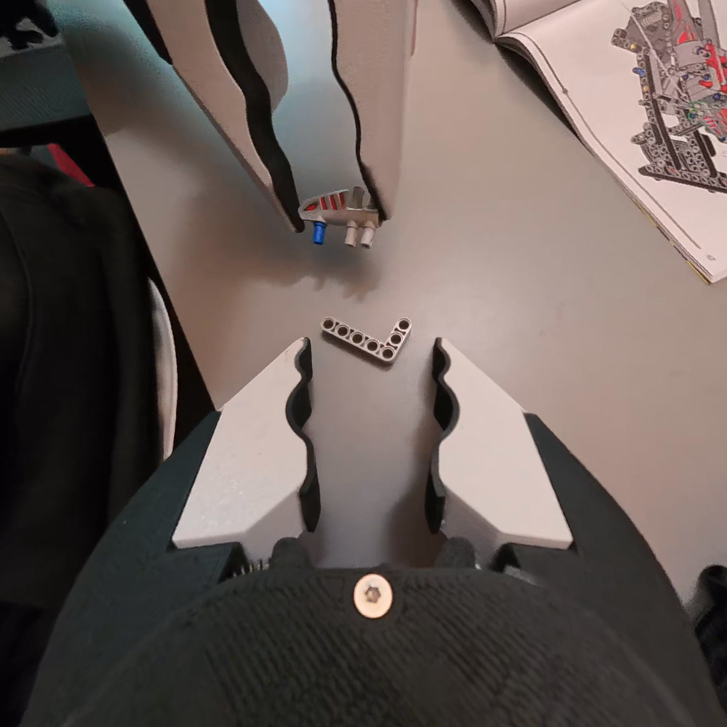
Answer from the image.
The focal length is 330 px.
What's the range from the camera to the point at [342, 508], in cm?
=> Looks like 13.9cm.
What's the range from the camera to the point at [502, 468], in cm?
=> Looks like 7.3cm.
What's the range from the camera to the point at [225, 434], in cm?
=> Looks like 8.4cm.
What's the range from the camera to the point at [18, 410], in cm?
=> Looks like 15.7cm.
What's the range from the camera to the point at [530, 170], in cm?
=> Looks like 17.7cm.
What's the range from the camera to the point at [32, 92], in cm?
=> Looks like 29.3cm.
